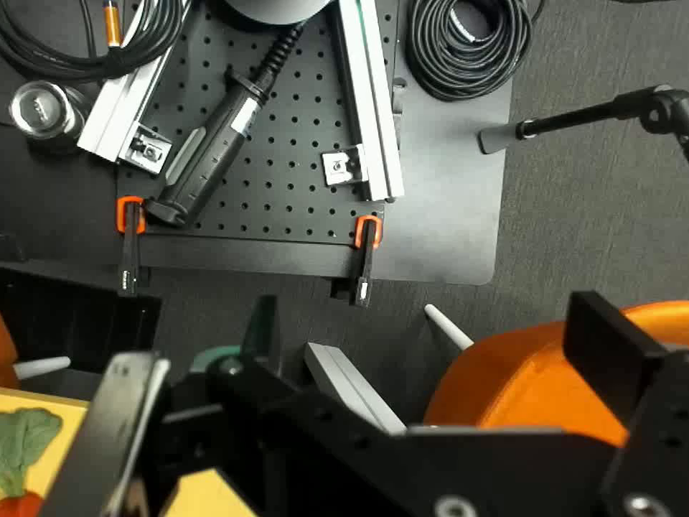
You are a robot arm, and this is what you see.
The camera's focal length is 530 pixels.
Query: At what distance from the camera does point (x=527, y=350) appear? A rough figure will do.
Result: The distance from the camera to point (x=527, y=350) is 101 centimetres.
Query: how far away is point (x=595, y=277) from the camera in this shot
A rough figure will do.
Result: The estimated depth of point (x=595, y=277) from the camera is 168 centimetres.
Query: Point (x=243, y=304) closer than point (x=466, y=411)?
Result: no
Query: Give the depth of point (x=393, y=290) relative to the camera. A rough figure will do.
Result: Looking through the camera, point (x=393, y=290) is about 157 centimetres away.
